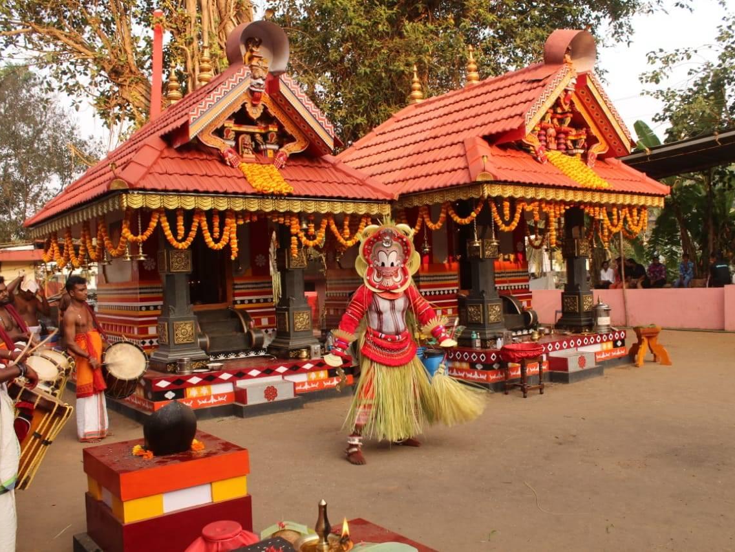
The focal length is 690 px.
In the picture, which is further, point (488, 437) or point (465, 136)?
point (465, 136)

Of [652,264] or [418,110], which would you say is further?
[652,264]

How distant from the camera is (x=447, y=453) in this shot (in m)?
6.47

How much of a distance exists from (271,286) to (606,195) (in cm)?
556

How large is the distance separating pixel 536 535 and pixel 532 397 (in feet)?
15.6

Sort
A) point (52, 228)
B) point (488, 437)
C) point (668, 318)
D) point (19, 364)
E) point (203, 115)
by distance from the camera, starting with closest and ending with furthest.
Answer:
point (19, 364), point (488, 437), point (203, 115), point (52, 228), point (668, 318)

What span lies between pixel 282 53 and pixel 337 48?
319 inches

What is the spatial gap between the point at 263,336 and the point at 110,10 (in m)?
11.7

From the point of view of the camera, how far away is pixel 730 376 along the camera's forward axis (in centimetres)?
988

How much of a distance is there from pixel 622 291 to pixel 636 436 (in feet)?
38.3

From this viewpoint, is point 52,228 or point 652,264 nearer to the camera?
point 52,228

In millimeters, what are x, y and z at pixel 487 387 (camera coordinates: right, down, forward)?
(1680, 1562, 9579)

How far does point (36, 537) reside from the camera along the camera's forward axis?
191 inches

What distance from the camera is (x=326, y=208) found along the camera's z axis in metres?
9.16

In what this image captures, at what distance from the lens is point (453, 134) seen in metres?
10.9

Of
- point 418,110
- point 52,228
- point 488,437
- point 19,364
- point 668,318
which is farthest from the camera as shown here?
point 668,318

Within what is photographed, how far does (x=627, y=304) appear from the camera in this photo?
692 inches

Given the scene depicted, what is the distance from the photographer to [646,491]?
521cm

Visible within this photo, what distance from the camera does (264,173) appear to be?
29.4 feet

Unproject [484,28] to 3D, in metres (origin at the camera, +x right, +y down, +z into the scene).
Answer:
(3.10, -6.55, 18.15)

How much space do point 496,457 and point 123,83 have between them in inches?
593

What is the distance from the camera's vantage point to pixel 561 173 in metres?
10.4

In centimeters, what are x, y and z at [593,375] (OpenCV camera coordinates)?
(342, 150, 1033)
